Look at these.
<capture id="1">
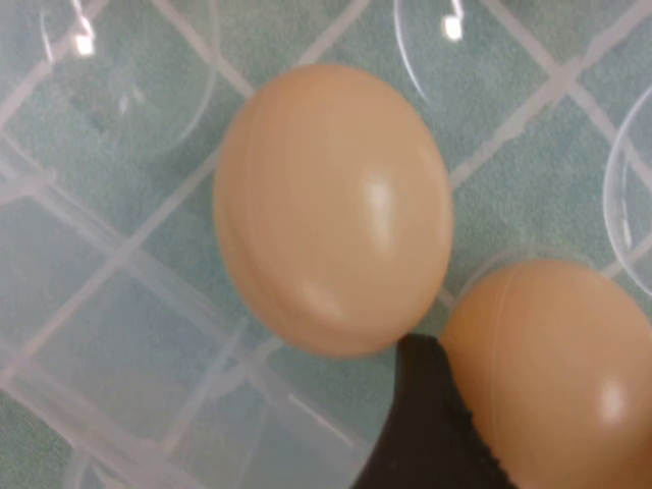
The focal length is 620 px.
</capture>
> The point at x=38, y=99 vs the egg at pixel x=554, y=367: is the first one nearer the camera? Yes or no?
no
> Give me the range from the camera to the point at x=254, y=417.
About 155mm from the camera.
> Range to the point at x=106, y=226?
148mm, roughly.
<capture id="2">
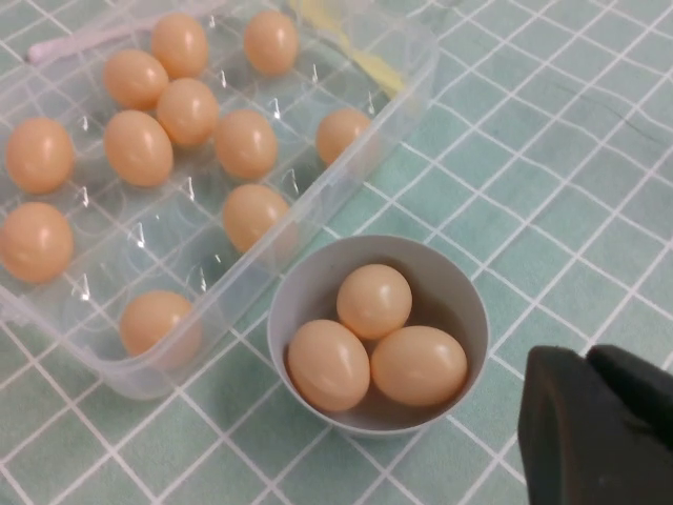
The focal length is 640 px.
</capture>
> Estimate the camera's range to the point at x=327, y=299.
387mm.
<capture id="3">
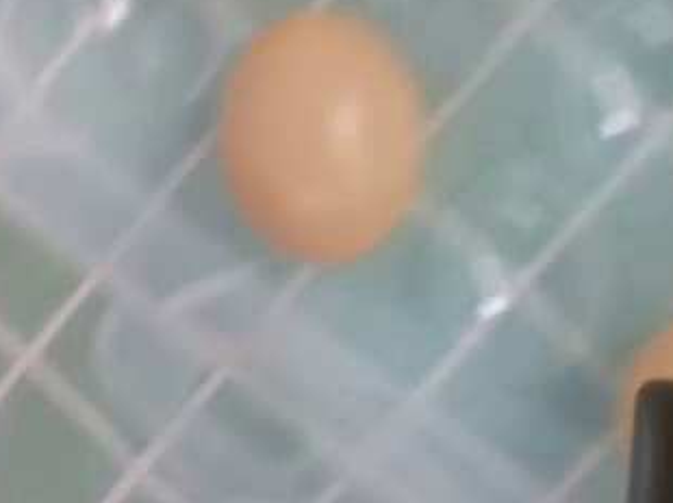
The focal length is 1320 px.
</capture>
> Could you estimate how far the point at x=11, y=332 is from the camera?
Close to 342mm.
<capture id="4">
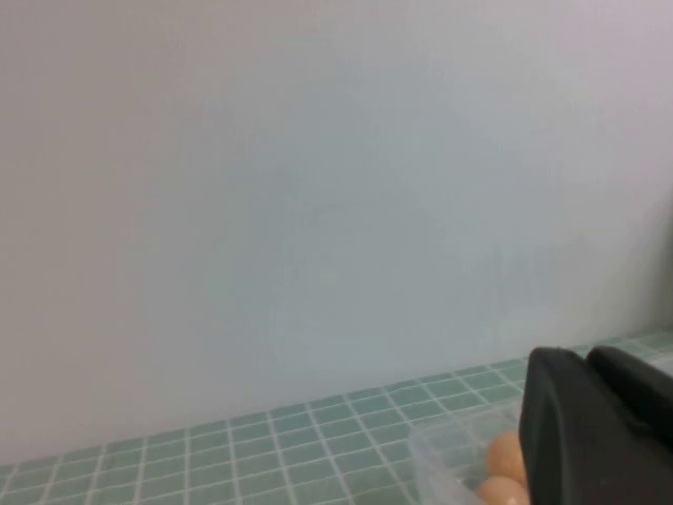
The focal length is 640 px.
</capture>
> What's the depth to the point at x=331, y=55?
I'd estimate 646mm.
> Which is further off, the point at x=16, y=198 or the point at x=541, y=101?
the point at x=541, y=101
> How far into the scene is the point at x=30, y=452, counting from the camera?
678mm, roughly.
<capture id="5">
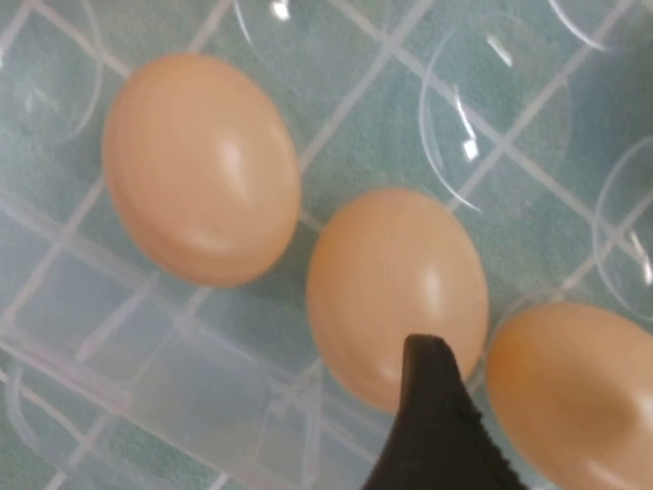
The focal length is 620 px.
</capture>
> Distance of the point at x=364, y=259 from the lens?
The depth is 135mm.
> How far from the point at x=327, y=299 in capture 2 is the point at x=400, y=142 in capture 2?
roughly 140mm
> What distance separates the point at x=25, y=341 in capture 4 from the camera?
I'd say 647mm.
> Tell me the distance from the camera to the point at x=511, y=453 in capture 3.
It's about 307mm away.
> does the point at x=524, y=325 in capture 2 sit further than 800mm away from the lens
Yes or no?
no
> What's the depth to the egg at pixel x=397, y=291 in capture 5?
Maybe 133mm.
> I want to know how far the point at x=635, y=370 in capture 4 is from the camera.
It's 102mm away.
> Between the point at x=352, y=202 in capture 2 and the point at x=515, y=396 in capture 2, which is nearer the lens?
It looks like the point at x=515, y=396 in capture 2 is nearer.
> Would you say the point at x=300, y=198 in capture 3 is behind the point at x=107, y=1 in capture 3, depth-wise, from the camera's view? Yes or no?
no
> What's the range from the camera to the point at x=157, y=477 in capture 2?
The depth is 342mm.
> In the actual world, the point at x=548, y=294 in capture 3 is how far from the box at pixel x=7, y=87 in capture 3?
~142mm
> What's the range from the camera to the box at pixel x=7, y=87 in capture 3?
Somewhere near 334mm.
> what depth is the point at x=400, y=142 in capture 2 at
The depth is 460mm.
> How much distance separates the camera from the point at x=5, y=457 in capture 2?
349mm or so.
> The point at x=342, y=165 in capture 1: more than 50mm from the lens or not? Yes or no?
yes
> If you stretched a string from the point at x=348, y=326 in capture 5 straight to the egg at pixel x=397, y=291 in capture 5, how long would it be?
Approximately 13mm.
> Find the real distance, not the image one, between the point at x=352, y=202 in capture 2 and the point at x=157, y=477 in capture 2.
Somewhere around 212mm.
